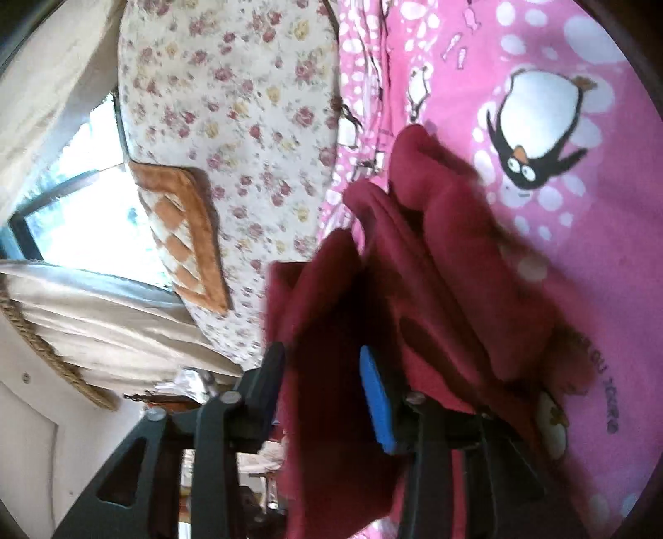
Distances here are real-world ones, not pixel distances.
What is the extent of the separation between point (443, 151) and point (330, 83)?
181 millimetres

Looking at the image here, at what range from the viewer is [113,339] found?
89.4cm

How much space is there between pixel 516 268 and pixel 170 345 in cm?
116.5

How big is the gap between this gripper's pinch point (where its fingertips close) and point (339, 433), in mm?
43

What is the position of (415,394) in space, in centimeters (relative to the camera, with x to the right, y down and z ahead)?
(3.3, 3.9, 7.9)

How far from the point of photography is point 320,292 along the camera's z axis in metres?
0.139

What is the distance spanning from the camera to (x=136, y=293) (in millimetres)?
848

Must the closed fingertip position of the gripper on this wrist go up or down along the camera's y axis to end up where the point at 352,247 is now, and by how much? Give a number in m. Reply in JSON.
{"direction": "up", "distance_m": 0.059}

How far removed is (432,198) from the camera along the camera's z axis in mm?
100

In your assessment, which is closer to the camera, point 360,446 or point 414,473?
point 414,473

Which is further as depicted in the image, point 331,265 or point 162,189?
point 162,189

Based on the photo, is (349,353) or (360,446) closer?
(360,446)

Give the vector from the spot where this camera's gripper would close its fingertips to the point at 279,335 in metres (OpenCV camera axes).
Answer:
(-0.024, -0.008, 0.008)

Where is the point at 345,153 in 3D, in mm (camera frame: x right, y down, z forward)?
(28, -145, 257)

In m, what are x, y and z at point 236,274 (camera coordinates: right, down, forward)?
(-0.183, -0.019, 0.537)

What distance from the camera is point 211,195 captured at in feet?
1.369

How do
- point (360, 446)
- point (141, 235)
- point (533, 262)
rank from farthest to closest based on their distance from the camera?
point (141, 235)
point (360, 446)
point (533, 262)

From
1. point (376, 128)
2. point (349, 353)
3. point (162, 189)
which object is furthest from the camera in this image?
point (162, 189)

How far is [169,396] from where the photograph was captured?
1.235 meters

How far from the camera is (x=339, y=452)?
0.316 feet

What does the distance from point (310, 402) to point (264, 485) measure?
180.9cm

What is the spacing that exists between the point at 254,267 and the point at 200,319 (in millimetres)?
381

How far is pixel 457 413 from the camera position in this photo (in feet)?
0.228

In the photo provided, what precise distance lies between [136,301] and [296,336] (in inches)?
39.25

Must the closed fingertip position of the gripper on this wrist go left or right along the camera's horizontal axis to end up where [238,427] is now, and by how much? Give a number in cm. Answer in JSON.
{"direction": "left", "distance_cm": 2.7}

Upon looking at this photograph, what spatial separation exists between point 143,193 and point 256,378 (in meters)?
0.543

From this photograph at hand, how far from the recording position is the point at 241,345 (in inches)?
30.80
